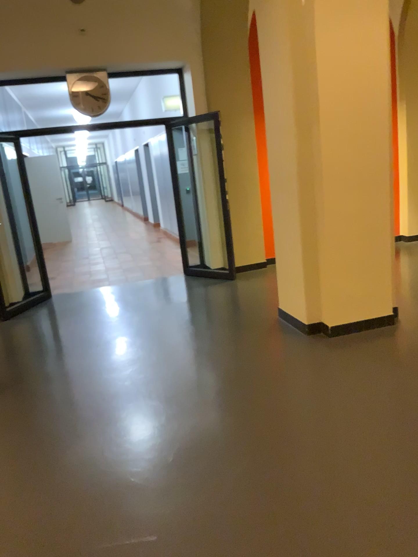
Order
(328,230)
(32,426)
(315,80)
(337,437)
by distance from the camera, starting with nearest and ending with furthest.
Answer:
(337,437) → (32,426) → (315,80) → (328,230)

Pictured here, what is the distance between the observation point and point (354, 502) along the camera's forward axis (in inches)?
75.3

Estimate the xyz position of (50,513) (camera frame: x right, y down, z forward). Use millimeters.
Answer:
(-694, 1059, 2047)

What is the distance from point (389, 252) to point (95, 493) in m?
2.72

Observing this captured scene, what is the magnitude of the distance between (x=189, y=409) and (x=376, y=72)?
266cm

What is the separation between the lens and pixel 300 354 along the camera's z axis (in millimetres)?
3381

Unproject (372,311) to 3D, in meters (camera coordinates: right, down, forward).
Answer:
(1.30, 0.31, 3.68)

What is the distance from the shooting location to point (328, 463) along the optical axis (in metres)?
2.17

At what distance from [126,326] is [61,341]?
0.60m

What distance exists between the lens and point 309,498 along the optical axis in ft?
6.44

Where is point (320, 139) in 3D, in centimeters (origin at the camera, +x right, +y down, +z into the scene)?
(79, -94, 331)

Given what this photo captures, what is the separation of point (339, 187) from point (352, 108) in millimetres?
553

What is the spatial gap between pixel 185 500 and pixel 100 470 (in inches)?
20.3

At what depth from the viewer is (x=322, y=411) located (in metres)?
2.61

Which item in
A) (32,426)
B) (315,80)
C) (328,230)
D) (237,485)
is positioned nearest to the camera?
(237,485)

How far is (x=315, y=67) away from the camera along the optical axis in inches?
126

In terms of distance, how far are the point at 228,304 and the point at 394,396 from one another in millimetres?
2276

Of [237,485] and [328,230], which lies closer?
[237,485]

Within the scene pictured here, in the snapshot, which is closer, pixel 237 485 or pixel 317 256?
pixel 237 485

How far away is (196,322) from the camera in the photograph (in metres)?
4.35

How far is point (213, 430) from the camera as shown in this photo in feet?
8.34

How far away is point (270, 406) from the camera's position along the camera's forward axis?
8.94 ft

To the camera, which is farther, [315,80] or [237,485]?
[315,80]
